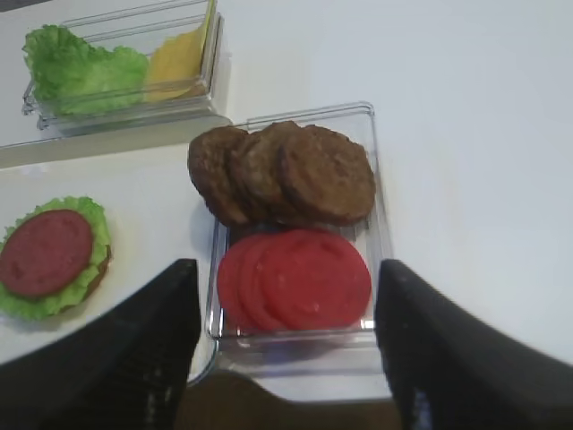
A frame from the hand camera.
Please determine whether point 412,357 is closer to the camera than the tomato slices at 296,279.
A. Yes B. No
A. Yes
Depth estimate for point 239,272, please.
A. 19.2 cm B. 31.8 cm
B. 31.8 cm
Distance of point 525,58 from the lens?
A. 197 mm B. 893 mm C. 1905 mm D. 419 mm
D. 419 mm
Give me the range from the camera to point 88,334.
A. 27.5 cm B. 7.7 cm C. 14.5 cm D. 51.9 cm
B. 7.7 cm
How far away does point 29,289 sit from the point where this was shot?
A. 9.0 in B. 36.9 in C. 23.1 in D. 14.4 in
D. 14.4 in
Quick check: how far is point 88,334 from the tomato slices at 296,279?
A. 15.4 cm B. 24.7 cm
B. 24.7 cm
